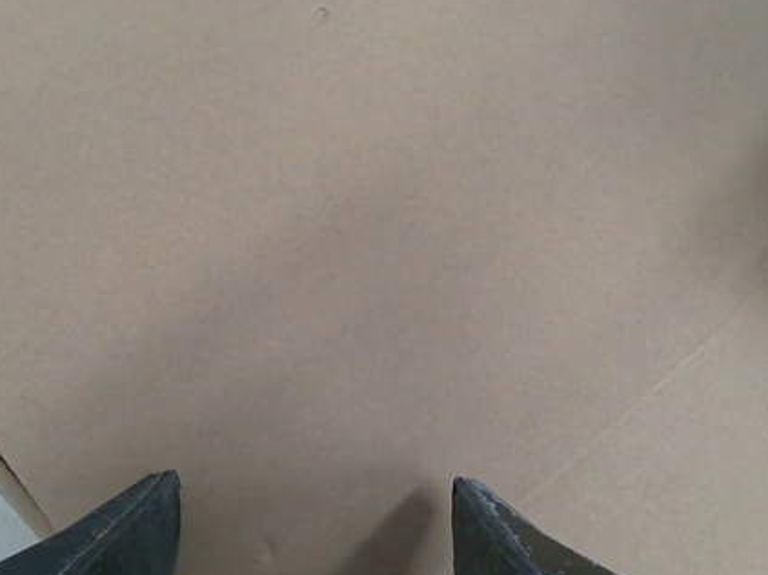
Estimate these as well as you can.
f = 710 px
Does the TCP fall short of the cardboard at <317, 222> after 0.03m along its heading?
yes
